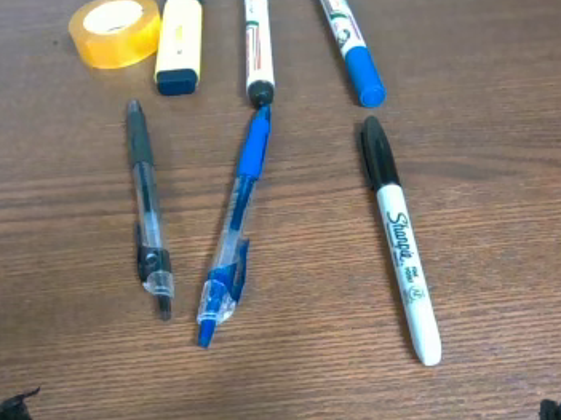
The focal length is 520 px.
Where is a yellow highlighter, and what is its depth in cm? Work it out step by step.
Location: (178, 59)
Edge pixels: (162, 32), (201, 35)
Size in pixels = sqrt((201 - 162)^2 + (35 - 32)^2) = 39 px
Real size ≈ 2.4 cm
Depth = focal length * real size / size in pixels = 520 * 2.4 / 39 = 32.0 cm
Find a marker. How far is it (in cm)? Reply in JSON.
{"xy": [377, 154], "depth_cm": 25.8}
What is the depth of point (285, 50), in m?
0.33
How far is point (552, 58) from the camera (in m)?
0.32
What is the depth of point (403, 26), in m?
0.34
